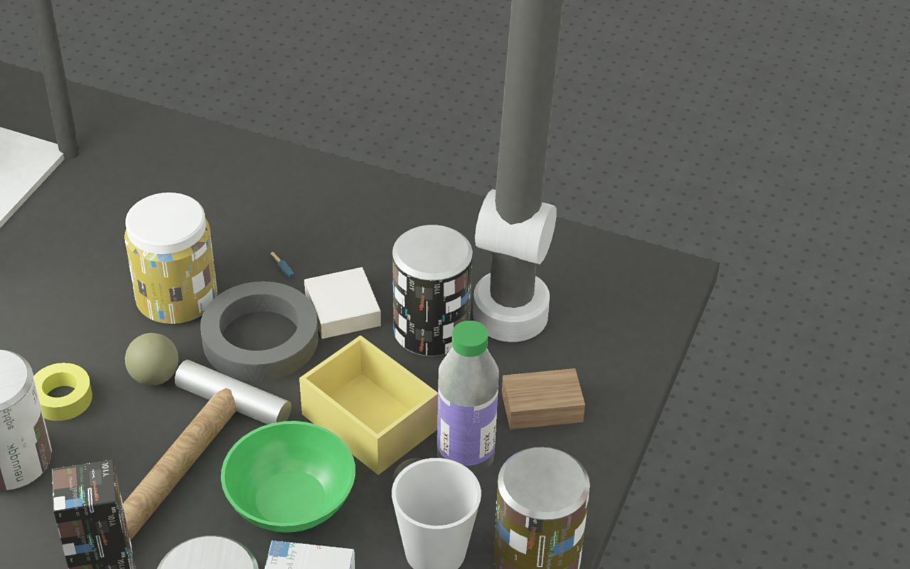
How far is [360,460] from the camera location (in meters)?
1.425

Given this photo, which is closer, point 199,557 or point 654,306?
point 199,557

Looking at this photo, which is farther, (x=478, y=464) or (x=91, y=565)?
(x=478, y=464)

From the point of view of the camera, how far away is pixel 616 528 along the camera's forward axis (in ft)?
7.129

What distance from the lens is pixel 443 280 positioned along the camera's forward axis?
1.445 meters

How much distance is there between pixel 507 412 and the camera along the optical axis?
1.462 meters

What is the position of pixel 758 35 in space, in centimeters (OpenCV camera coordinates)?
(57.8, -47.5, 301.3)

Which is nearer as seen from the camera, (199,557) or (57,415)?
(199,557)

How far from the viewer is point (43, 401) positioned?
4.735 feet

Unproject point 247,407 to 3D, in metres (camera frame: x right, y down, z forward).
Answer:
(-0.190, 0.112, 1.443)

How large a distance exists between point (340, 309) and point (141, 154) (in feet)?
1.130

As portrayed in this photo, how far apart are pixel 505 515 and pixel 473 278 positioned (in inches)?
14.86

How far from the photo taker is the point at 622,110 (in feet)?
9.314

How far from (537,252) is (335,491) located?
0.284 metres

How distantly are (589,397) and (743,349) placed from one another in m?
0.988

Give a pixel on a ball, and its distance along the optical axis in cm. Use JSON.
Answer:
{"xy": [151, 359], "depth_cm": 145.2}

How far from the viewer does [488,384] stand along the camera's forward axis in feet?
4.400

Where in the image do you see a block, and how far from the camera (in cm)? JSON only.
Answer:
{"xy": [542, 398], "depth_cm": 145.0}

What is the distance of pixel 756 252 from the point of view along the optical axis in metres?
2.578
